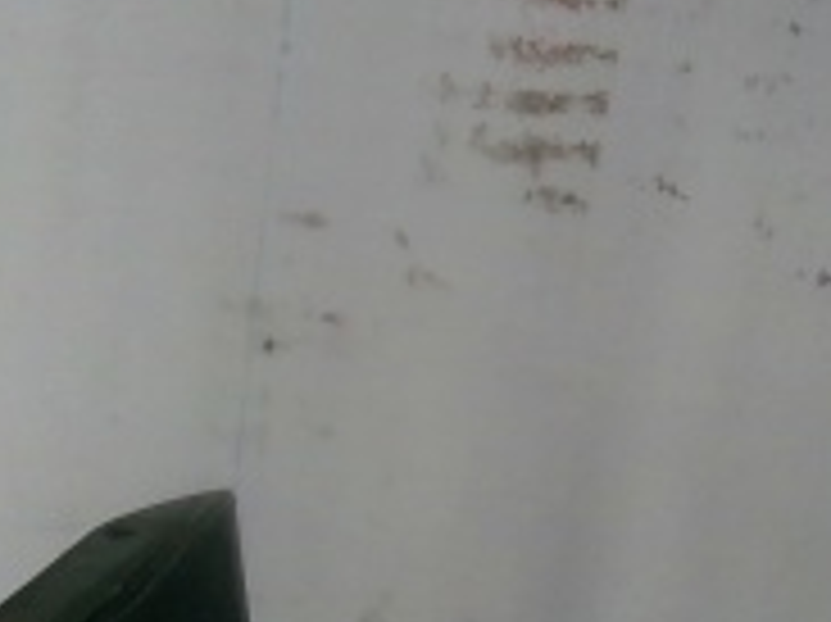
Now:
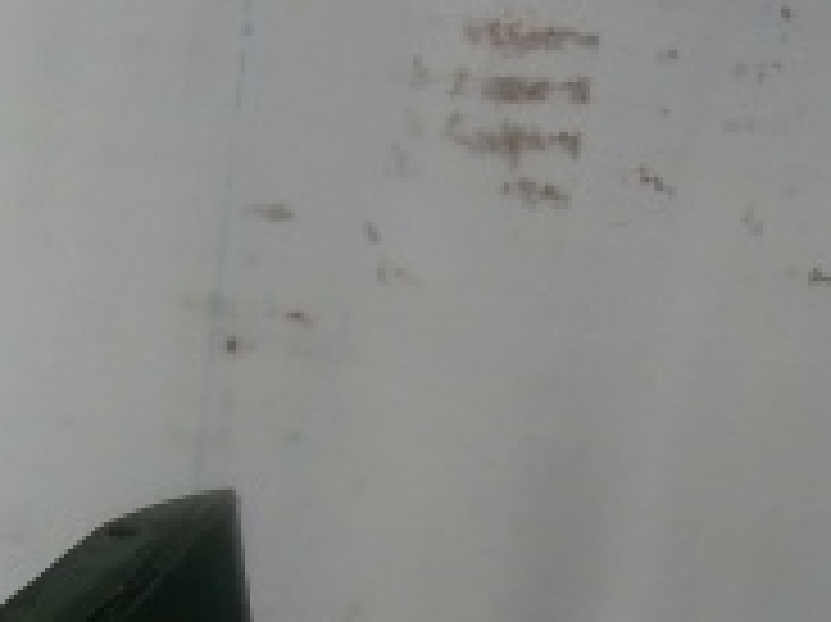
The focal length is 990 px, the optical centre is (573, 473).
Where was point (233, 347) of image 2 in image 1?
[270, 347]
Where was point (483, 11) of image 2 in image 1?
[507, 28]
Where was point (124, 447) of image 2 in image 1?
[167, 441]
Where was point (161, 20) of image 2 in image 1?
[203, 38]
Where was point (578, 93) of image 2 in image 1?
[598, 105]
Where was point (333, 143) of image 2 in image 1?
[365, 153]
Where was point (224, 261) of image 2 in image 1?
[262, 265]
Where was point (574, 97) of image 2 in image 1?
[593, 109]
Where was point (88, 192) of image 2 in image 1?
[134, 201]
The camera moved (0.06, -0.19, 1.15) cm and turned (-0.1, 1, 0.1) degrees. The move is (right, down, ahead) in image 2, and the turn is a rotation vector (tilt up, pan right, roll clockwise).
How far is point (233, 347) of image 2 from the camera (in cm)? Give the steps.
Match in image 1: (270, 347)
Lens distortion: small
Without the rotation = (270, 347) rotated by (0.1, -1, -0.1) degrees = (251, 345)
Shift in x = 251 - 233 = 18 px
Pixels from centre = 251 - 573 = -322 px
Depth = (focal length · move right - pixels from centre · move ahead) / shift = (990 · 0.06 - (-322) · 1.15) / 18 = (59.4 - (-370.3)) / 18 = 429.7 / 18 = 23.9 cm
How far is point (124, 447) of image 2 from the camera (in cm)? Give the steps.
Match in image 1: (167, 441)
Lens distortion: small
Without the rotation = (167, 441) rotated by (0.1, -1, -0.1) degrees = (147, 440)
Shift in x = 147 - 124 = 23 px
Pixels from centre = 147 - 573 = -426 px
Depth = (focal length · move right - pixels from centre · move ahead) / shift = (990 · 0.06 - (-426) · 1.15) / 23 = (59.4 - (-489.9)) / 23 = 549.3 / 23 = 23.9 cm
